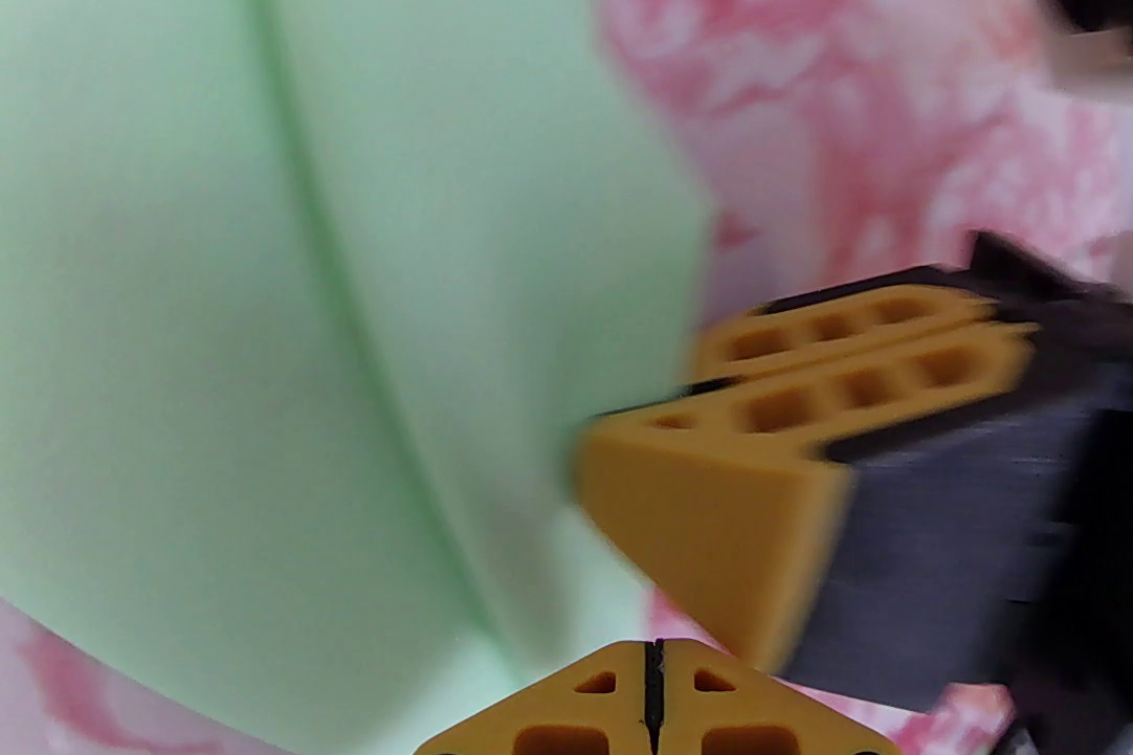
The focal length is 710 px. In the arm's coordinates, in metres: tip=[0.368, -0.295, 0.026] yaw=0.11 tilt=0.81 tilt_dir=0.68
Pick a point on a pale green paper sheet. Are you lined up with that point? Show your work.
Pale green paper sheet: at (341, 222)
Where the gripper would land if it went straight down: (533, 602)
Gap right in the image ≈ -0.029 m
Gap up in the image ≈ 0.059 m
Image right, in the arm's axes = (cos(yaw), sin(yaw)) = (cos(0.11), sin(0.11)) = (0.994, 0.110)
Image up, in the arm's axes = (-sin(yaw), cos(yaw)) = (-0.110, 0.994)
Move = gap right × image right + gap up × image up = -0.029 × (0.994, 0.110) + 0.059 × (-0.110, 0.994) = (-0.035, 0.055) m
New position = tip + move = (0.368, -0.295) + (-0.035, 0.055) = (0.333, -0.240) m
Length of the move = √((-0.035)² + 0.055²) = 0.065 m
Lined up (within 0.02 m)? 0.065 ≥ 0.02, so no
